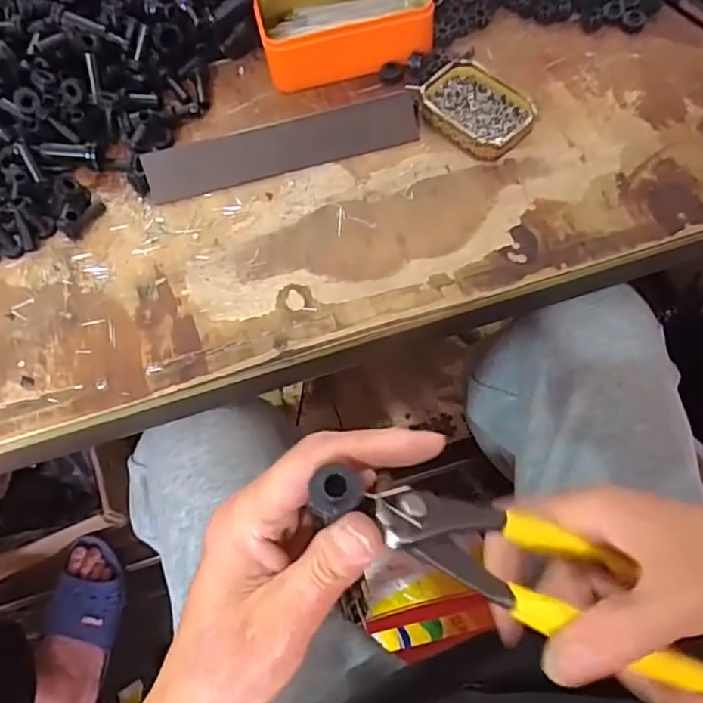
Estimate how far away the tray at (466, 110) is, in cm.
47.8
